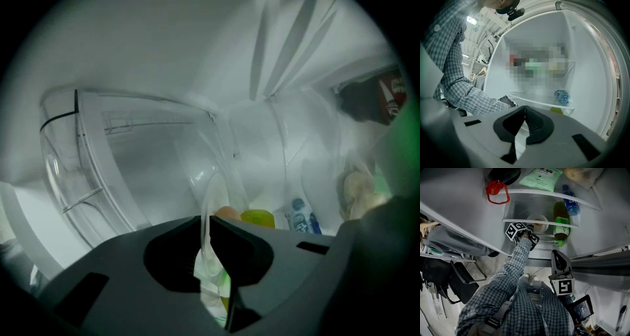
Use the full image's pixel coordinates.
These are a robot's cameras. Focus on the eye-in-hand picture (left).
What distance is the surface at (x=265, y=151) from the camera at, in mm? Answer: Somewhere near 264 mm.
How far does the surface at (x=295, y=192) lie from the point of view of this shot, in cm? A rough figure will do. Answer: I'd estimate 27 cm.
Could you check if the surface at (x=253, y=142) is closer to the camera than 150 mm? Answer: No.
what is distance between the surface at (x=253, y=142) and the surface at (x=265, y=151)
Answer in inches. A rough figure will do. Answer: 2 in
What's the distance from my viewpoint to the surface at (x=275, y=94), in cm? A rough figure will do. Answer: Roughly 19 cm.
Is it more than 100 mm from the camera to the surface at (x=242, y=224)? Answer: No.
